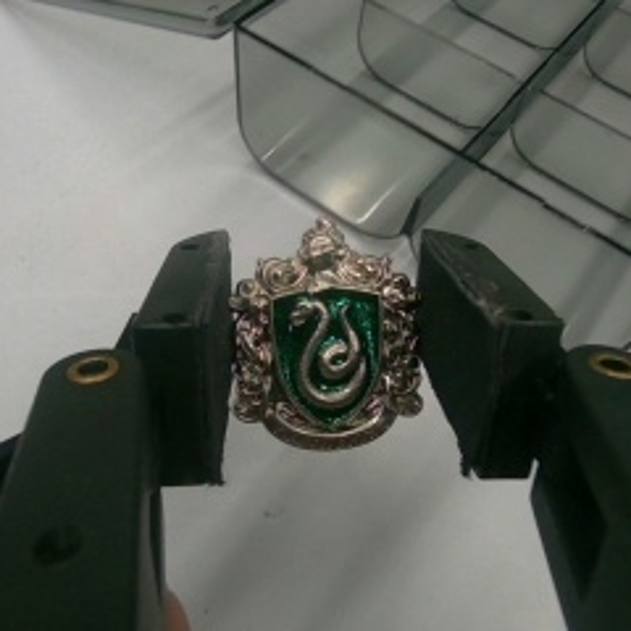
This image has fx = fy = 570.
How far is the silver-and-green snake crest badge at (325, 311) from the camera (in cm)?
9.8
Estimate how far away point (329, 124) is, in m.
0.144
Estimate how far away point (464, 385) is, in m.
0.082
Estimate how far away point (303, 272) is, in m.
0.096
